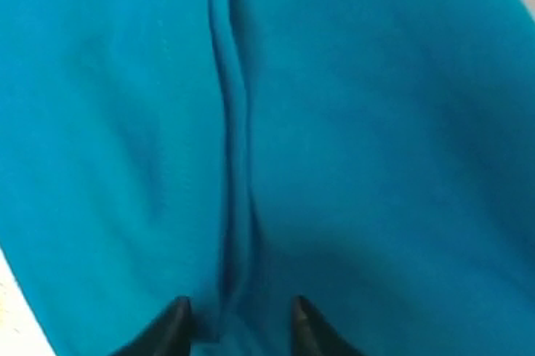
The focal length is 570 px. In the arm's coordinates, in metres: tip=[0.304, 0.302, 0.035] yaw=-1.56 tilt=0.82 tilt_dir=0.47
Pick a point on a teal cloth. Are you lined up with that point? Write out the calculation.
Teal cloth: at (239, 95)
Spot straight below the gripper: (249, 303)
Error right in the picture ≈ -0.001 m
Error up in the picture ≈ 0.055 m
Picture right, in the arm's axes = (cos(yaw), sin(yaw)) = (cos(-1.56), sin(-1.56)) = (0.011, -1.000)
Picture up, in the arm's axes = (-sin(yaw), cos(yaw)) = (1.000, 0.011)
Move = error right × picture right + error up × picture up = -0.001 × (0.011, -1.000) + 0.055 × (1.000, 0.011) = (0.055, 0.002) m
New position = tip + move = (0.304, 0.302) + (0.055, 0.002) = (0.359, 0.304) m
Distance to move = √(0.055² + 0.002²) = 0.055 m
Lined up (within 0.02 m)? 0.055 ≥ 0.02, so no
